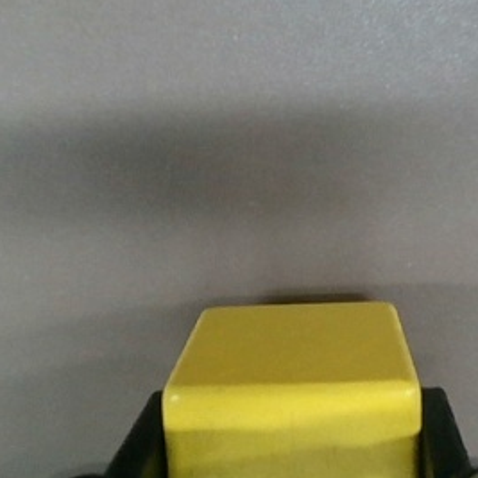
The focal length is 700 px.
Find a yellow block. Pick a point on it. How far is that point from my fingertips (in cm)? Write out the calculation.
Where the fingertips would meet: at (299, 423), depth ~ 16.4 cm
Yellow block: at (290, 400), depth ~ 13.3 cm
Forward = object depth - fingertip depth = 13.3 - 16.4 = -3.1 cm
Right of the fingertips ~ 0.0 cm
Down from the fingertips ~ -1.6 cm
Total distance = sqrt(forward**2 + right**2 + down**2) = sqrt((-3.1)**2 + 0.0**2 + (-1.6)**2) = 3.5 cm
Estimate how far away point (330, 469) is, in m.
0.134
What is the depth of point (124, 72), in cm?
18.0
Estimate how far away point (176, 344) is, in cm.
19.0
